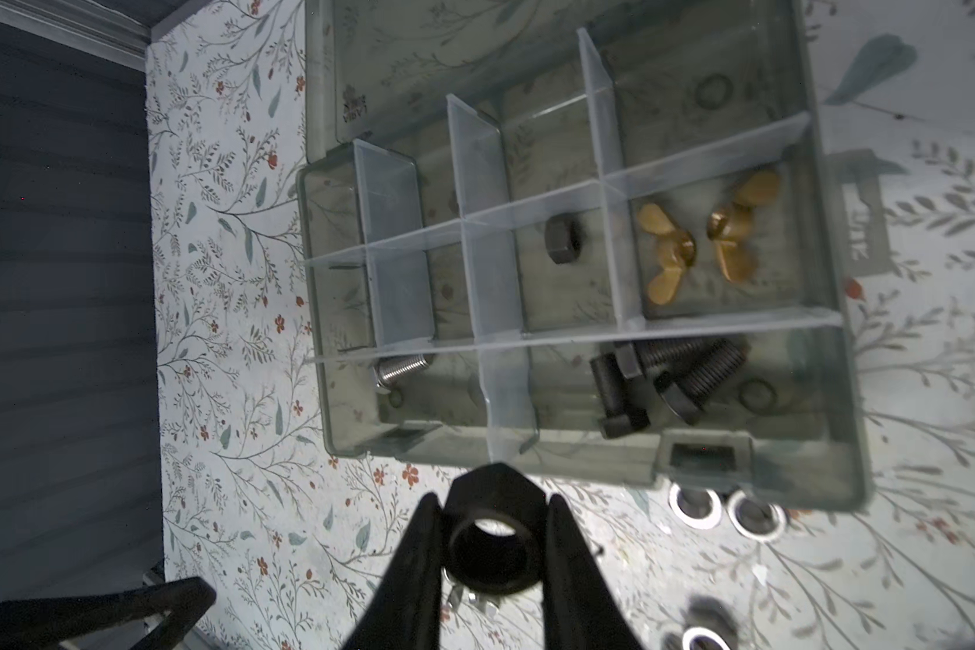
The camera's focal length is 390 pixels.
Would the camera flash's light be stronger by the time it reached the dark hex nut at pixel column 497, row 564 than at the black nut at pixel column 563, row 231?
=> yes
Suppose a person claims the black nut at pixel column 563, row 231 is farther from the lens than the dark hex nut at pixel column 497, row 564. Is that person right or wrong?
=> right
